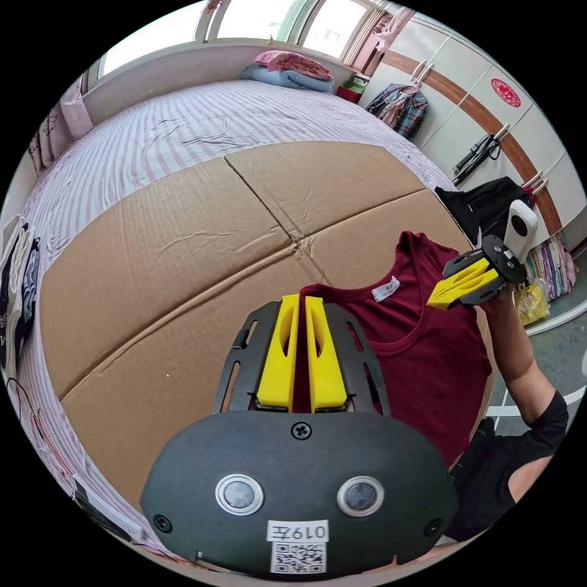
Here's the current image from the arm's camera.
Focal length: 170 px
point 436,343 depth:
289 mm.
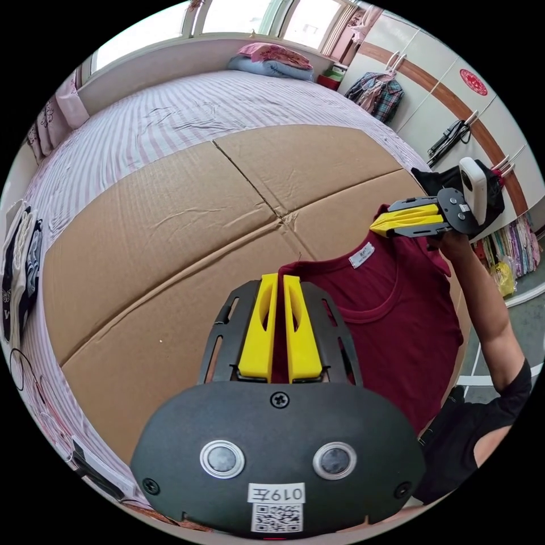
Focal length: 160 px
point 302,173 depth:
315 mm.
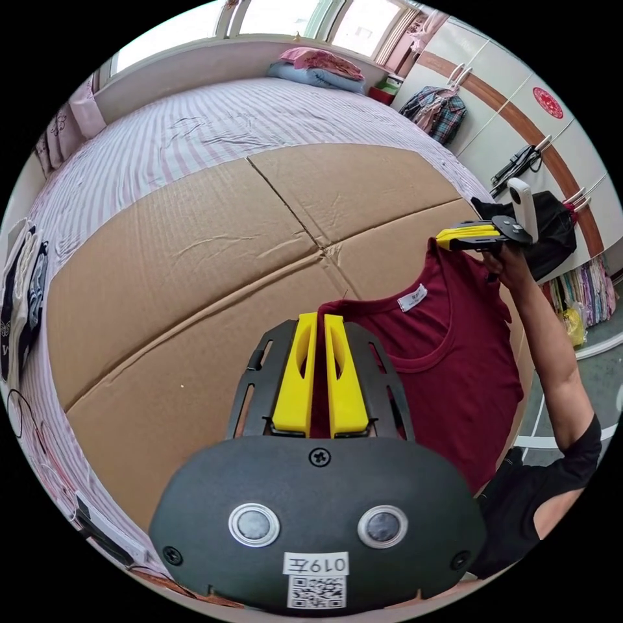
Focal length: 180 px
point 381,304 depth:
262 mm.
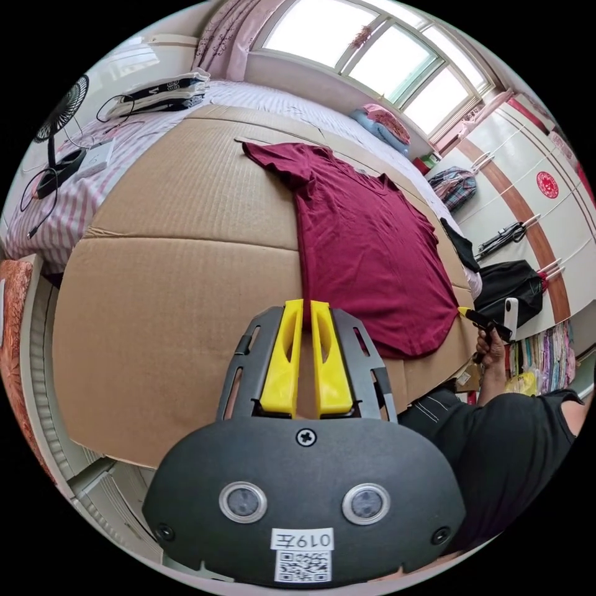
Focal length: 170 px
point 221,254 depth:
219 mm.
